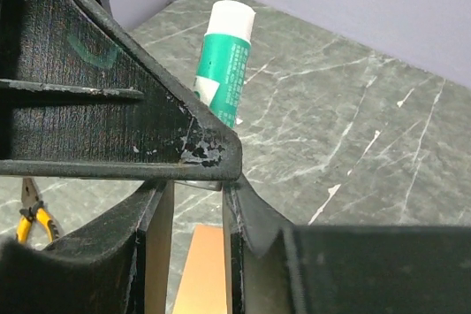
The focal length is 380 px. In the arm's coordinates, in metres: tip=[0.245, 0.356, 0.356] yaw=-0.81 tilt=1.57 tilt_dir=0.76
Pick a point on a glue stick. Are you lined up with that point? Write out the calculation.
Glue stick: pixel (220, 73)
Where the gripper would land, going straight down: (200, 173)
Gap right in the image ≈ 0.011 m
Gap up in the image ≈ 0.027 m
Image right, in the arm's axes = (cos(yaw), sin(yaw)) = (cos(-0.81), sin(-0.81)) = (0.689, -0.724)
Image up, in the arm's axes = (-sin(yaw), cos(yaw)) = (0.724, 0.689)
Move = gap right * image right + gap up * image up = 0.011 * (0.689, -0.724) + 0.027 * (0.724, 0.689) = (0.027, 0.011) m
Target = tip + move = (0.245, 0.356) + (0.027, 0.011) = (0.272, 0.367) m
Distance to move = sqrt(0.027^2 + 0.011^2) = 0.029 m
Lined up (within 0.02 m)? 0.029 >= 0.02, so no
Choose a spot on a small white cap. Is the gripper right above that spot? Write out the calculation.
Small white cap: pixel (232, 16)
Where the gripper would land, going straight down: (200, 173)
Gap right in the image ≈ 0.017 m
Gap up in the image ≈ 0.047 m
Image right, in the arm's axes = (cos(yaw), sin(yaw)) = (cos(-0.81), sin(-0.81)) = (0.689, -0.724)
Image up, in the arm's axes = (-sin(yaw), cos(yaw)) = (0.724, 0.689)
Move = gap right * image right + gap up * image up = 0.017 * (0.689, -0.724) + 0.047 * (0.724, 0.689) = (0.046, 0.020) m
Target = tip + move = (0.245, 0.356) + (0.046, 0.020) = (0.291, 0.376) m
Distance to move = sqrt(0.046^2 + 0.020^2) = 0.050 m
Lined up (within 0.02 m)? 0.050 >= 0.02, so no
